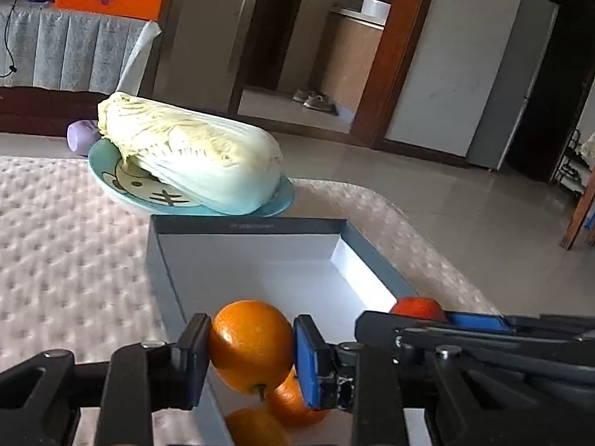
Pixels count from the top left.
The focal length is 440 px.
Which side edge, left or right, would the napa cabbage leave the frame through if it took the longest horizontal path out?
Answer: right
Does moving the napa cabbage to the image centre require decreasing its x-coordinate?
Answer: no
